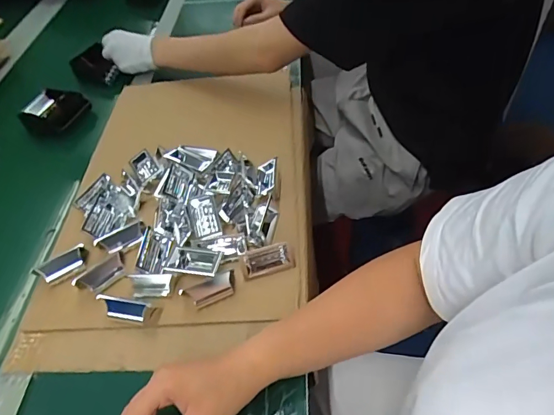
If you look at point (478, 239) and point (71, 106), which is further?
point (71, 106)

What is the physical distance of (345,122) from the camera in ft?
3.08

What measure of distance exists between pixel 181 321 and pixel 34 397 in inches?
6.56

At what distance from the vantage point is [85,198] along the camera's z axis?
1.942ft

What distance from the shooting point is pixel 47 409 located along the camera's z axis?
43.2cm

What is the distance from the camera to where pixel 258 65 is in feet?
2.37

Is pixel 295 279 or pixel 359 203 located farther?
pixel 359 203

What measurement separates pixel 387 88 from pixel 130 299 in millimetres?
853

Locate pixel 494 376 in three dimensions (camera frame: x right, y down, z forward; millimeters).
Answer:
(136, 106, 260)

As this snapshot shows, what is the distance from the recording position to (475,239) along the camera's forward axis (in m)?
0.35

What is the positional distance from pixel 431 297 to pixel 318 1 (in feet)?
1.75

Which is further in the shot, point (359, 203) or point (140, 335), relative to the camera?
point (359, 203)

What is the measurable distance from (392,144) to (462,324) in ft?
1.93

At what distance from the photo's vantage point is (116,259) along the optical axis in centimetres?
51.5

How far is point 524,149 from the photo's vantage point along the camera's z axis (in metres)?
1.53

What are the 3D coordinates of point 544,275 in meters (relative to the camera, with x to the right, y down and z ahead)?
(0.168, 0.043, 0.262)

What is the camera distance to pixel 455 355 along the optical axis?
0.32 m

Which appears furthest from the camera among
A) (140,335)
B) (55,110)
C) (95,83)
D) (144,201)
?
(95,83)

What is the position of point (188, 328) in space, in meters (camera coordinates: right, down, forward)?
(-0.098, 0.135, 0.464)

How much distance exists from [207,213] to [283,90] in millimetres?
327

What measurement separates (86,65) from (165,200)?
1.516 feet

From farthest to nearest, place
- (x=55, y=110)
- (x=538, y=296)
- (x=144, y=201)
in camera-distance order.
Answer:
1. (x=55, y=110)
2. (x=144, y=201)
3. (x=538, y=296)

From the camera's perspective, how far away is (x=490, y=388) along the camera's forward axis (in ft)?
0.84
